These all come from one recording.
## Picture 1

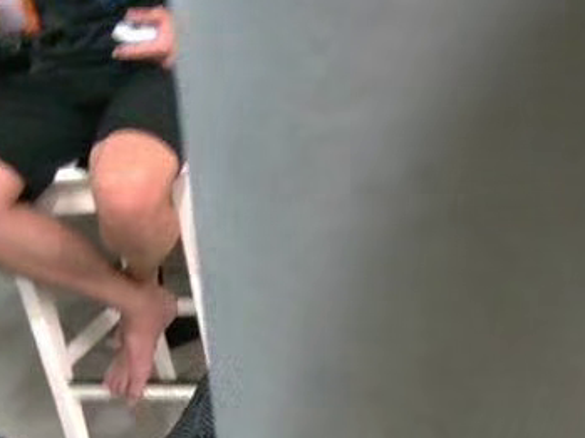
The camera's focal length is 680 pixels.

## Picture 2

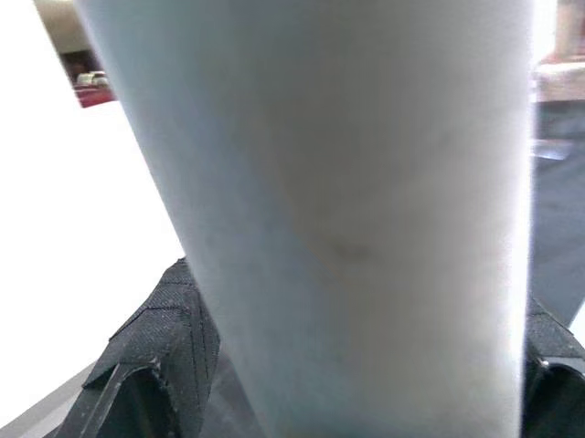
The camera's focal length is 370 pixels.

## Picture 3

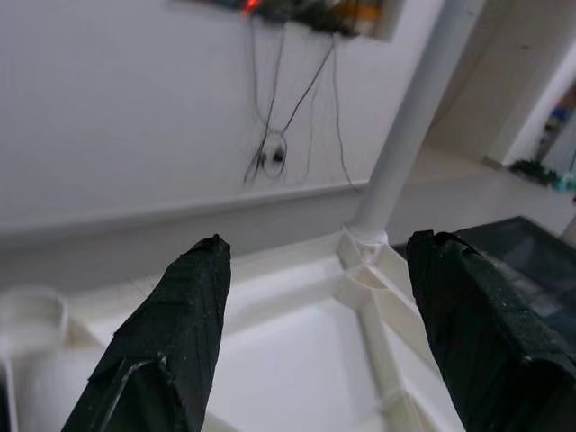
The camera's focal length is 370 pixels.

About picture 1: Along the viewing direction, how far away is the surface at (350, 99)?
0.05 metres
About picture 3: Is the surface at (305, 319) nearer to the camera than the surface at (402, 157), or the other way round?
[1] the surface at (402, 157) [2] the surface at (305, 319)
2
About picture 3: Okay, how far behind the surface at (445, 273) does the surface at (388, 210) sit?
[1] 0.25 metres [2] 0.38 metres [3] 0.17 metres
2
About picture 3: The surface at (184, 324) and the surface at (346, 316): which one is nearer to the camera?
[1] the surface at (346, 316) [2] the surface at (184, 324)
2
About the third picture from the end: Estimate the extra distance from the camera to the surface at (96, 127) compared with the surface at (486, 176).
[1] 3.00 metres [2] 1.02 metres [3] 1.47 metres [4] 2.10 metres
2
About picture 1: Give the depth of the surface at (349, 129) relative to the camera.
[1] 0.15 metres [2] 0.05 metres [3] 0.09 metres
2
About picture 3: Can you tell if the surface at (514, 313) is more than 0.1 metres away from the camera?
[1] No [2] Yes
1
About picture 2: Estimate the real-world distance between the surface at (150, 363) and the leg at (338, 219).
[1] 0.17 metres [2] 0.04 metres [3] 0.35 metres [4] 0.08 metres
2
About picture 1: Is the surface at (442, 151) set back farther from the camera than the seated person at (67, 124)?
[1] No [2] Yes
1
